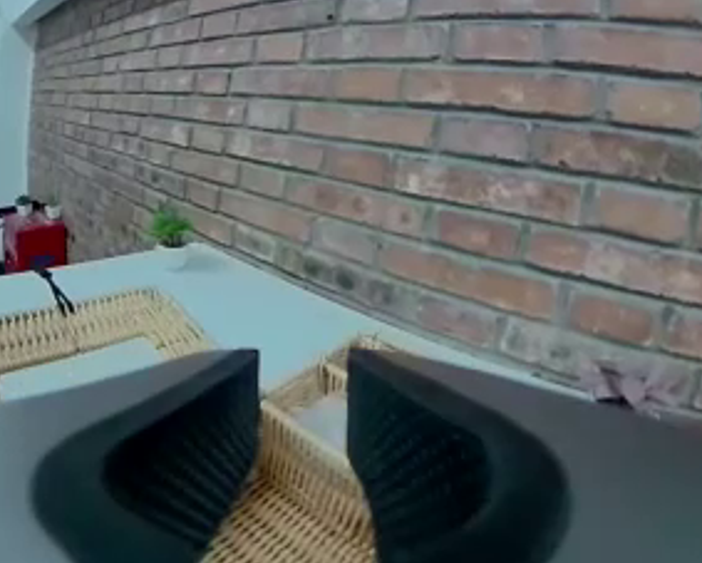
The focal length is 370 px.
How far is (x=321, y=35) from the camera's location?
1.548 feet

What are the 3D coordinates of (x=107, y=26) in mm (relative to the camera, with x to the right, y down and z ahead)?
(-738, -731, 796)

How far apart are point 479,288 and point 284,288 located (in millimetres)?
294

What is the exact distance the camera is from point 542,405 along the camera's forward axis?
3.29 inches

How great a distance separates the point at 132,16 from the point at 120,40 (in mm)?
91

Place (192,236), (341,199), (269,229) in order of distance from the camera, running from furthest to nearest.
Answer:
(192,236), (269,229), (341,199)

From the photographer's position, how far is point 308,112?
1.703 ft

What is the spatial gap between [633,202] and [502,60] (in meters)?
0.213

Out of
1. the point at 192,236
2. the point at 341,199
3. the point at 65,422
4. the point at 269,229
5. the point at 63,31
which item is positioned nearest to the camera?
the point at 65,422

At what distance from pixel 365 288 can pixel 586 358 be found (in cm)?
29.3

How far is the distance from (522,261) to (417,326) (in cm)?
16.1

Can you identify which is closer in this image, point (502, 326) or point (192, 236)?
point (502, 326)

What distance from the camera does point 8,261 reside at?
1203 millimetres

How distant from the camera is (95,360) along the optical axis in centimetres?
35.0

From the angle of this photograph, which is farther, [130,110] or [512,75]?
[130,110]

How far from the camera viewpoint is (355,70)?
461mm

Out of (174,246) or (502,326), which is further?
(174,246)

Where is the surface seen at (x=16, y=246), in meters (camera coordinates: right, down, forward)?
(-1.201, -0.044, 1.062)

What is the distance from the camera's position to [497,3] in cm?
34.7

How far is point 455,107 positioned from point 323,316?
0.329 meters

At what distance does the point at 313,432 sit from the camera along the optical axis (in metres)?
0.233

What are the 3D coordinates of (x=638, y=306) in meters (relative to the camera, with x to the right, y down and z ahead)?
(0.311, 0.044, 0.375)

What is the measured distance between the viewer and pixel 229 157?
0.631m
